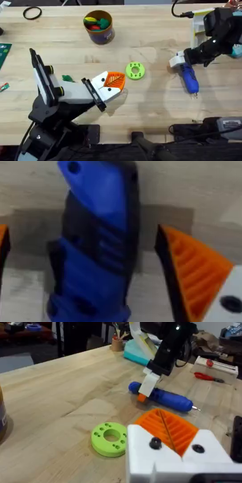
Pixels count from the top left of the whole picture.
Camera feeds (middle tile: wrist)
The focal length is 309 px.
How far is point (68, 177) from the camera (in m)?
0.185
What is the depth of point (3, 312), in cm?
24.8
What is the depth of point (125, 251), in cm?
18.7
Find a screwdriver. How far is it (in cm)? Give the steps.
Pixel: (94, 257)
Edge pixels: (50, 259), (134, 269)
Span in pixels = sqrt((134 - 50)**2 + (269 - 259)**2) = 85 px
True span ~ 5.3 cm
Distance = focal length * true span / span in pixels = 309 * 5.3 / 85 = 19.3 cm
